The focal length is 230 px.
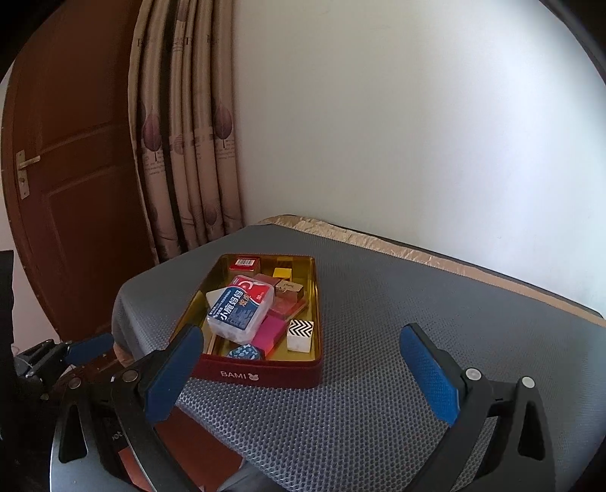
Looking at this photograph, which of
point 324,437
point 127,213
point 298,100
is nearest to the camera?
point 324,437

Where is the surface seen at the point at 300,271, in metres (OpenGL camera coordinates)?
(-0.002, -0.028, -0.429)

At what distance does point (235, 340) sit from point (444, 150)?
0.588 m

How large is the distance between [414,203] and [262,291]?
0.462 meters

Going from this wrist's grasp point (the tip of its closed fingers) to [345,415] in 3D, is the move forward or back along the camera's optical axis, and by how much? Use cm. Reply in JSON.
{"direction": "forward", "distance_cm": 7.4}

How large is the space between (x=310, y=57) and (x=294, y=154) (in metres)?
0.345

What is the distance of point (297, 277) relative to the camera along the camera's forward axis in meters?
0.431

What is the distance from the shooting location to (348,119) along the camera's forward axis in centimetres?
56.0

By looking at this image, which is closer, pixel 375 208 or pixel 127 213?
pixel 375 208

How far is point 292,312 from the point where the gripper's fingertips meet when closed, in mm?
216

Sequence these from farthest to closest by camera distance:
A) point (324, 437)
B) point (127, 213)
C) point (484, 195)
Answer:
point (127, 213) > point (484, 195) > point (324, 437)

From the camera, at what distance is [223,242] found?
0.610m

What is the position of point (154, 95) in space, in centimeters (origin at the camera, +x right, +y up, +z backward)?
(-51.7, 56.9, -54.4)

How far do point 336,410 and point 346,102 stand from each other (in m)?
0.692

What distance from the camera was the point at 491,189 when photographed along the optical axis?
402mm

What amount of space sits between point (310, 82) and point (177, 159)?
1.740 ft

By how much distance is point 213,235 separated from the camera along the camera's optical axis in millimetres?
921

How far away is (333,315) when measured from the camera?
356mm

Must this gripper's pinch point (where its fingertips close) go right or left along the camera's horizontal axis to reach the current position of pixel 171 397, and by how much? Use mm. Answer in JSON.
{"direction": "left", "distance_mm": 51}

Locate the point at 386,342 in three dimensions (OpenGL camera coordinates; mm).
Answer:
(120, -121, -299)

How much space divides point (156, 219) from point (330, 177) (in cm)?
62.2

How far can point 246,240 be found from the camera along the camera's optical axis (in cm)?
61.4

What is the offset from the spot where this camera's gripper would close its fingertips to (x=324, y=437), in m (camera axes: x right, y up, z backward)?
(0.022, -0.146, -0.052)

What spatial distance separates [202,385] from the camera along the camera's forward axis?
232mm

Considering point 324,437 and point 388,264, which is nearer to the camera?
point 324,437

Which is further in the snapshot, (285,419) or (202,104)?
(202,104)

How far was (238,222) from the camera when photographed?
979 millimetres
